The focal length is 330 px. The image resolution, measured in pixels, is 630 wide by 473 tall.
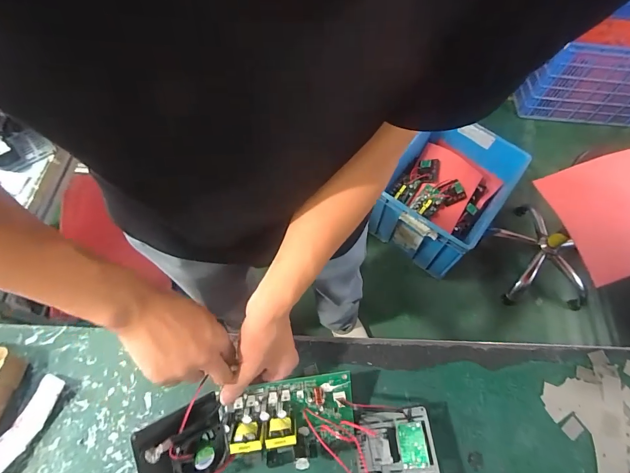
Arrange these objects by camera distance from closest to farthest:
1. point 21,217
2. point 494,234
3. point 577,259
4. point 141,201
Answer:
point 21,217 < point 141,201 < point 577,259 < point 494,234

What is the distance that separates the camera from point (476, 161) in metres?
1.338

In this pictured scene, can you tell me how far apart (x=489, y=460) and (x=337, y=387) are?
8.31 inches

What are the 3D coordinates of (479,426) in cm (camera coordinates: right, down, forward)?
(21.5, 24.8, 40.4)

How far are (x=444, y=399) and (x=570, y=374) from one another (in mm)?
182

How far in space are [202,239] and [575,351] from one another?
0.539 metres

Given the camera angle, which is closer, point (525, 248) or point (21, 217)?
point (21, 217)

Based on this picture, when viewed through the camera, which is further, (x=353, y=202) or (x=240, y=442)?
(x=240, y=442)

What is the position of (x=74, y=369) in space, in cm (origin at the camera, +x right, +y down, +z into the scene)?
(-31.5, 17.6, 44.5)

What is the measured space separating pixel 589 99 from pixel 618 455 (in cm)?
181.4

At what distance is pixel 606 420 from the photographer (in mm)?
392

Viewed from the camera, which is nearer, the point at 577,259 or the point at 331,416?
the point at 331,416

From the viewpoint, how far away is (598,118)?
62.23 inches

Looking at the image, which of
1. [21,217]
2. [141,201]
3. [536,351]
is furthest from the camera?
[536,351]

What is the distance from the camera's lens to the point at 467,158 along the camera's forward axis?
4.432ft

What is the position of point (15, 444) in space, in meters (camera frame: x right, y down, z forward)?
(-0.347, 0.244, 0.394)

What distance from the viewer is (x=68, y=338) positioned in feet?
1.529

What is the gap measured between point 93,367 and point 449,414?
47.8cm

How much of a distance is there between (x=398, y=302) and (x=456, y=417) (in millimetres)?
770

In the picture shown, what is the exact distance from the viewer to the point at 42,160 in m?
0.609

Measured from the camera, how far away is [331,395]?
1.281ft

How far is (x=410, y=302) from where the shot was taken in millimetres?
1193

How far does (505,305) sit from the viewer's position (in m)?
1.169
